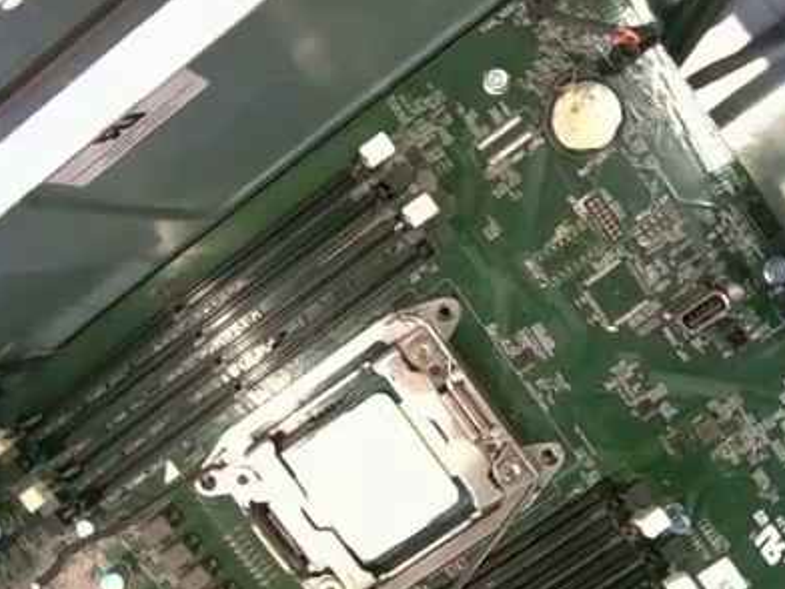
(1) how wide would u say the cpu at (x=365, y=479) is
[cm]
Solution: about 4 cm
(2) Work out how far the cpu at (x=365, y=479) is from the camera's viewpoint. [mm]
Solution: about 249 mm
